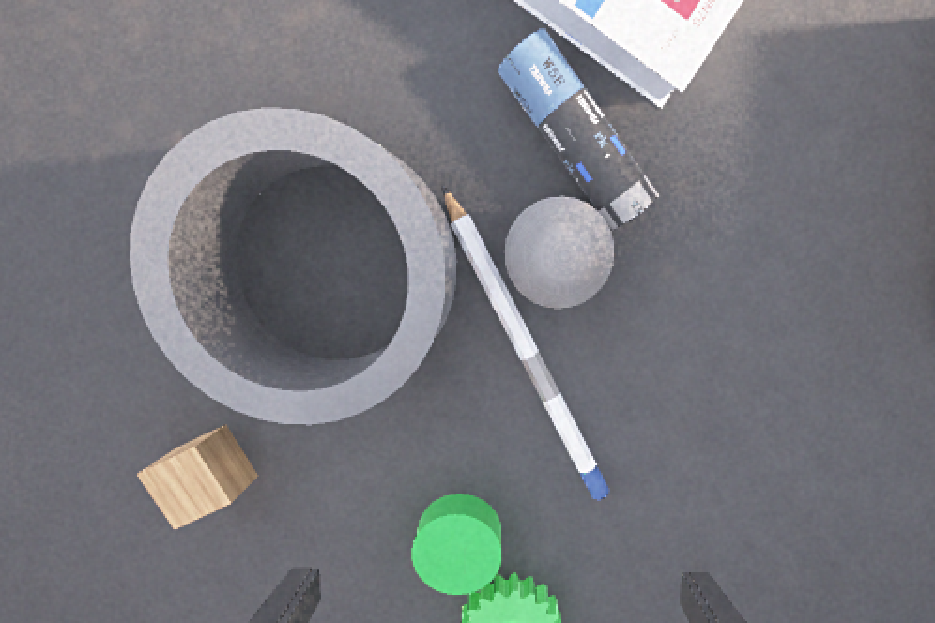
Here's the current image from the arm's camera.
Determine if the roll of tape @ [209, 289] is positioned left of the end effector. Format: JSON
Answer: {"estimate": true}
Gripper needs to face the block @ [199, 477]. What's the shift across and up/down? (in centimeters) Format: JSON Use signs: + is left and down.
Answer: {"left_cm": 11.7, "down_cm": -1.3}
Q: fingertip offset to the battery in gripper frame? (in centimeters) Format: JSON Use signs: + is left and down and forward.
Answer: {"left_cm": -2.6, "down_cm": -13.9, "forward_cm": 5.5}
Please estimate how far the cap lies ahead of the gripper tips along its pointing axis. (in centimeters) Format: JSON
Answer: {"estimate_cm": 6.3}
